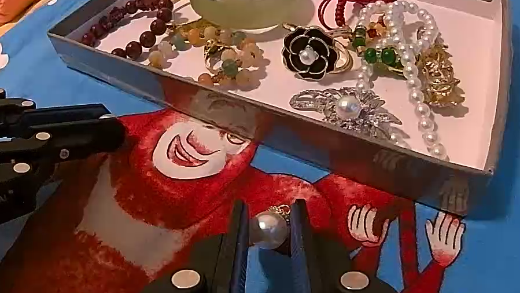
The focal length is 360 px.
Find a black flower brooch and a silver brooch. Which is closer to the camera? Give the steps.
Black flower brooch: pixel (310, 54), depth ≈ 17.8 cm
Silver brooch: pixel (349, 109), depth ≈ 15.2 cm
Compare the depths: 15.2 < 17.8
Answer: silver brooch
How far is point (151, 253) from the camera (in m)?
0.137
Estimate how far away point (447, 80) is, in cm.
16.6
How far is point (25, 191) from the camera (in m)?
0.111
